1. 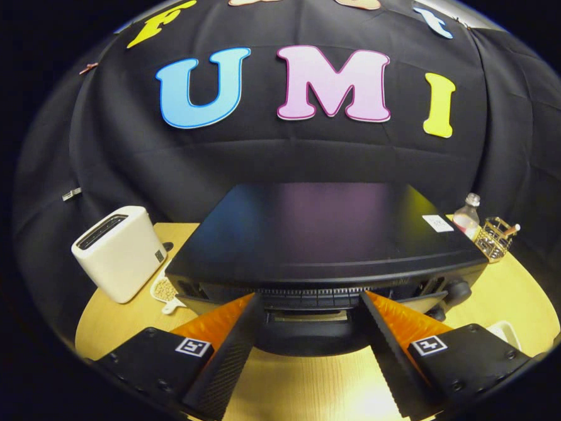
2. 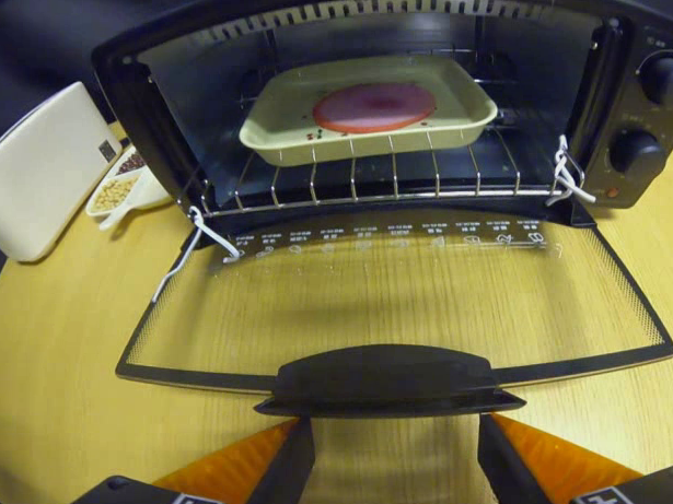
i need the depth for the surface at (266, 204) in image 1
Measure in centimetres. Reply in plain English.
Along the camera's viewing axis, the surface at (266, 204) in image 1 is 27.6 cm out.

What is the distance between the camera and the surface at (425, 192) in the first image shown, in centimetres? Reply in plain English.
The distance between the lens and the surface at (425, 192) in the first image shown is 68.6 cm.

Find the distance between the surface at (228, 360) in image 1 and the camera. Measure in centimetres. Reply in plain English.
Relative to the camera, the surface at (228, 360) in image 1 sits at a depth of 6.8 cm.

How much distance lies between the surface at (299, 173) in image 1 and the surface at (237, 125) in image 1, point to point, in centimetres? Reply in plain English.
Measured point to point, the surface at (299, 173) in image 1 and the surface at (237, 125) in image 1 are 26.9 cm apart.

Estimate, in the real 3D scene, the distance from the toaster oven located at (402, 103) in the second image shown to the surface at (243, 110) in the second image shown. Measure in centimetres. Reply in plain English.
The real-world distance between the toaster oven located at (402, 103) in the second image shown and the surface at (243, 110) in the second image shown is approximately 15.4 cm.

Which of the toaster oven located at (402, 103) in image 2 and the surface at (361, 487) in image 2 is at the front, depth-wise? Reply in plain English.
Out of the toaster oven located at (402, 103) in image 2 and the surface at (361, 487) in image 2, closest to the camera is the surface at (361, 487) in image 2.

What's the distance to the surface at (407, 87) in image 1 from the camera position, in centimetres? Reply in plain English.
The image puts the surface at (407, 87) in image 1 at a depth of 48.4 cm.

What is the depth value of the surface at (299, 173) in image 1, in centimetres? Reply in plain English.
The surface at (299, 173) in image 1 has a depth from the camera of 66.2 cm.

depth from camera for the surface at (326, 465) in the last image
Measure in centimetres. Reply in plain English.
The image puts the surface at (326, 465) in the last image at a depth of 16.0 cm.

